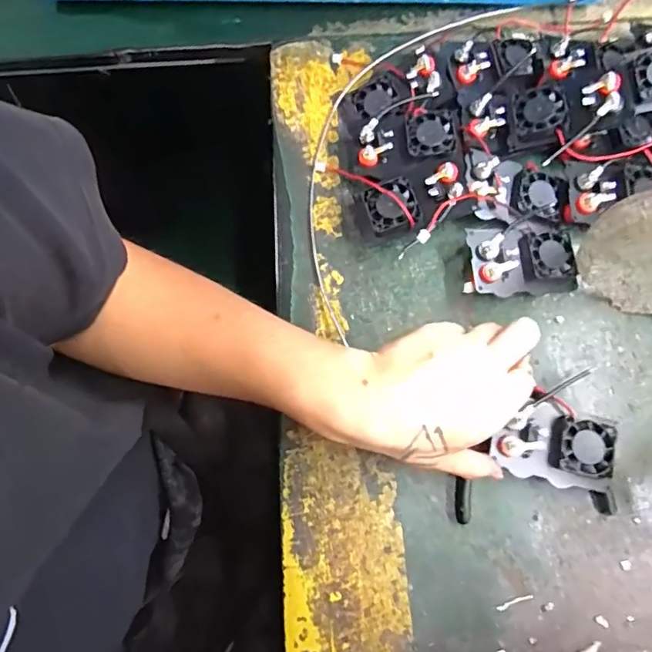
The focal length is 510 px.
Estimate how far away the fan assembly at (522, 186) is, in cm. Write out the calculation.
Edge pixels: (464, 176), (565, 204)
True size ~ 8.8 cm
Apparent size = sqrt((565 - 464)**2 + (204 - 176)**2) = 105 px
Depth = focal length * true size / apparent size = 510 * 8.8 / 105 = 42.7 cm
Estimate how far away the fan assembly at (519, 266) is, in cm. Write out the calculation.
Edge pixels: (465, 282), (576, 275)
True size ~ 9.2 cm
Apparent size = sqrt((576 - 465)**2 + (282 - 275)**2) = 111 px
Depth = focal length * true size / apparent size = 510 * 9.2 / 111 = 42.3 cm
